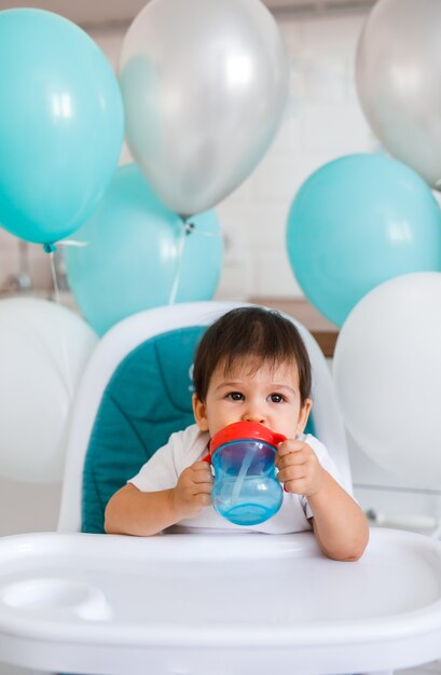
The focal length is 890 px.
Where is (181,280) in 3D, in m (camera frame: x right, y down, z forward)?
(-0.07, -0.10, 1.55)

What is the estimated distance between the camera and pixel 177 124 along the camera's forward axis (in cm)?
140

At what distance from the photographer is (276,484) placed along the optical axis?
94cm

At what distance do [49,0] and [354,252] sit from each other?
2.49 metres

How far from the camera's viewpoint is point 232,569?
101 cm

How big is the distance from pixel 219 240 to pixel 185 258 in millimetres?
153

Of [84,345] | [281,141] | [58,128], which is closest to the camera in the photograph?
[58,128]

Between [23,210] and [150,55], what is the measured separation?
1.10 ft

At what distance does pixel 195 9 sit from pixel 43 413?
68cm

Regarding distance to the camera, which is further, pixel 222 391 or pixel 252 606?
pixel 222 391

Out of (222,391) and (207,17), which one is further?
(207,17)

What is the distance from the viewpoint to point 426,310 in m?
1.22

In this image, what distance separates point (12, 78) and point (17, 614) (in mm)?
740

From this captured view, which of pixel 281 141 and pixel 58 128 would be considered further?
pixel 281 141

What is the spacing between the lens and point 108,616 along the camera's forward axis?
0.85 metres

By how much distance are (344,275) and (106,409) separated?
0.44 meters

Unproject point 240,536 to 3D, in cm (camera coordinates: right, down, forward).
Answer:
(3, 24, 108)

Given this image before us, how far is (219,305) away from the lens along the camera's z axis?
1.38m

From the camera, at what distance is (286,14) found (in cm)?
342

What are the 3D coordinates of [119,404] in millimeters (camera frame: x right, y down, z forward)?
(-153, 102, 1342)

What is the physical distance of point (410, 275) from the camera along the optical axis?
130cm

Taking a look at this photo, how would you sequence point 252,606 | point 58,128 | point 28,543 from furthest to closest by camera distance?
point 58,128, point 28,543, point 252,606

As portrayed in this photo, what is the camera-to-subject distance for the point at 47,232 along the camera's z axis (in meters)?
1.35
